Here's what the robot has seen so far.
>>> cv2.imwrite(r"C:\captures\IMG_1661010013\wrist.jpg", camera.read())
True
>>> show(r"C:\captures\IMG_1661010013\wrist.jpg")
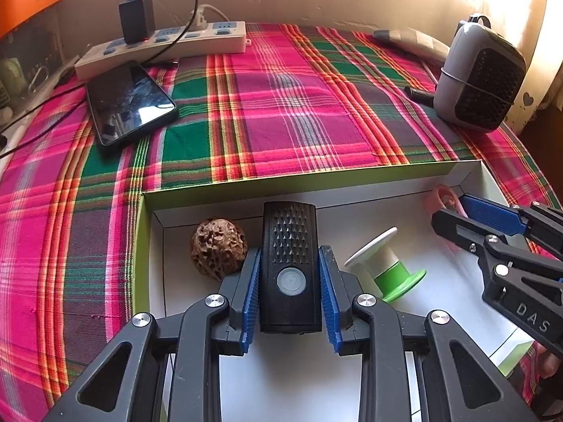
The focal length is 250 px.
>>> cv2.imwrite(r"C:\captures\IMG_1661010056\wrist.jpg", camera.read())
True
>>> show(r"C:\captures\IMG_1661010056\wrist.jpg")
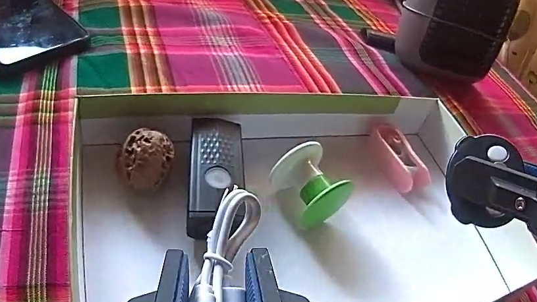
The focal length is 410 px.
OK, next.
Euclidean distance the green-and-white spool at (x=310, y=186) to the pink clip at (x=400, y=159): 4 in
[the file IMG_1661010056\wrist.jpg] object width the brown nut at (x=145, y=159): 1 in
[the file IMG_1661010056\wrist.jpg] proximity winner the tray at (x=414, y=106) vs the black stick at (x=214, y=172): The black stick
